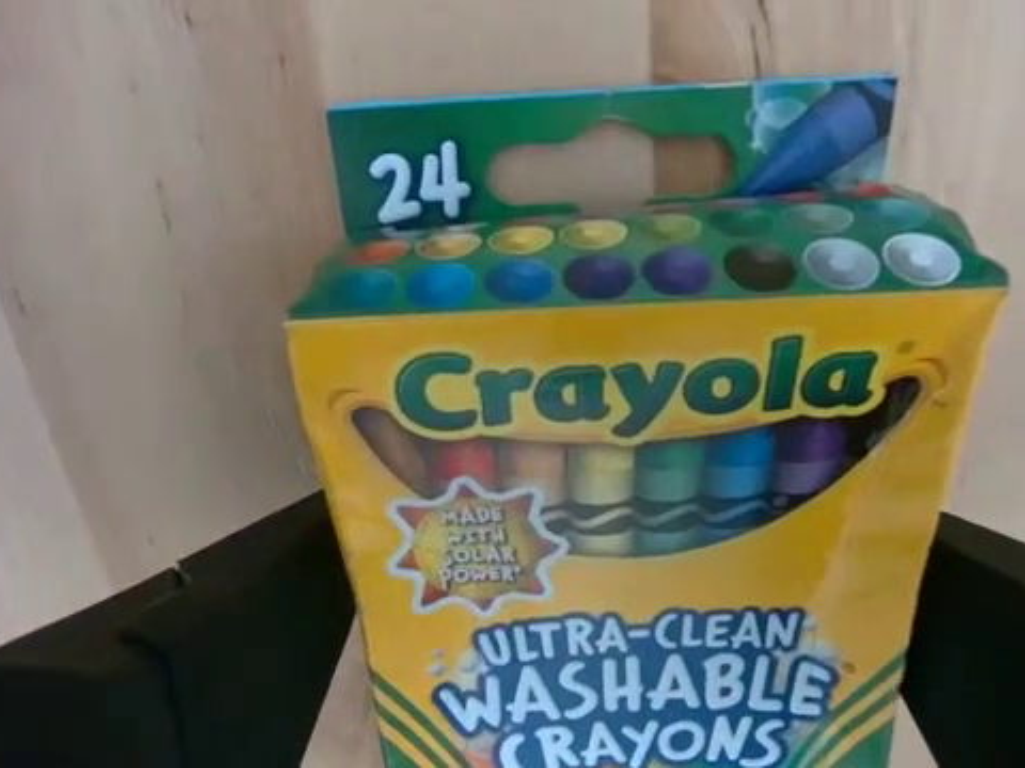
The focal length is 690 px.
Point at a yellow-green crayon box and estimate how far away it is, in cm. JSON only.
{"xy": [633, 404], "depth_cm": 6.6}
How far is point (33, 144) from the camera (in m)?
0.085
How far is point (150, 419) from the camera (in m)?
0.098
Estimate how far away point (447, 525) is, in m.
0.071
